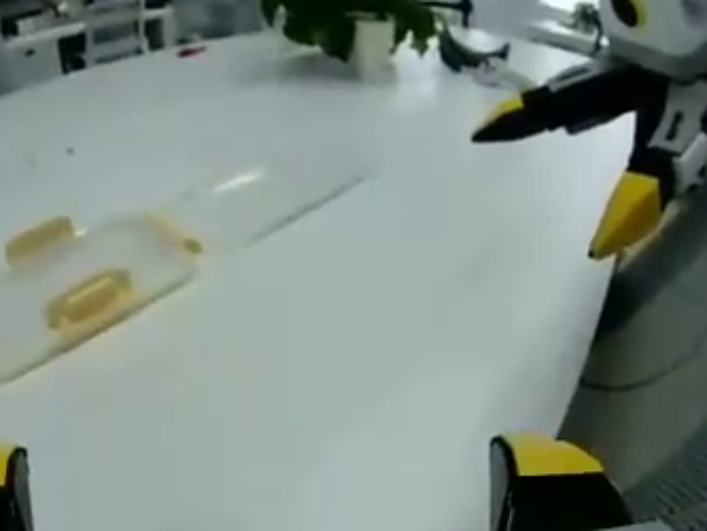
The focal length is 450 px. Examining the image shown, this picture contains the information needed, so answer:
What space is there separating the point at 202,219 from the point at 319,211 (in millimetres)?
101

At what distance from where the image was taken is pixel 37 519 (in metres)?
0.146

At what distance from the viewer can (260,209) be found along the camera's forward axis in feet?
1.269

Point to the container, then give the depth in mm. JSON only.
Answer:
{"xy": [69, 296], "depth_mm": 224}

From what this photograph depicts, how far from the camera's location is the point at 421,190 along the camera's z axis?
43.9 cm

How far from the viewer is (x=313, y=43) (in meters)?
0.843

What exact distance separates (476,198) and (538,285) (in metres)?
0.134

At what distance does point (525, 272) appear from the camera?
1.115 feet

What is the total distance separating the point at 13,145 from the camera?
50.0 centimetres

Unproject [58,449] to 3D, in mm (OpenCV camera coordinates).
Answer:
(-144, 98, 180)

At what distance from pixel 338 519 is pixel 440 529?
4.7cm

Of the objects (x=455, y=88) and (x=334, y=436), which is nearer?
(x=334, y=436)

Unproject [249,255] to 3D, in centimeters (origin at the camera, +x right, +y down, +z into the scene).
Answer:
(-7.7, -0.7, 33.1)

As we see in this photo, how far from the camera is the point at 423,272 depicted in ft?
1.086

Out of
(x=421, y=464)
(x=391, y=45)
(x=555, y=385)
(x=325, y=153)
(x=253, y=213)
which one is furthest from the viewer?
(x=391, y=45)

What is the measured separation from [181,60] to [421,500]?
3.555 feet

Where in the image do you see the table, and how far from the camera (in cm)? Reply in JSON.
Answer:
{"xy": [272, 366], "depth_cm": 24.8}

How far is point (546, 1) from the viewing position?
434.5cm

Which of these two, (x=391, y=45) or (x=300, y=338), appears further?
(x=391, y=45)
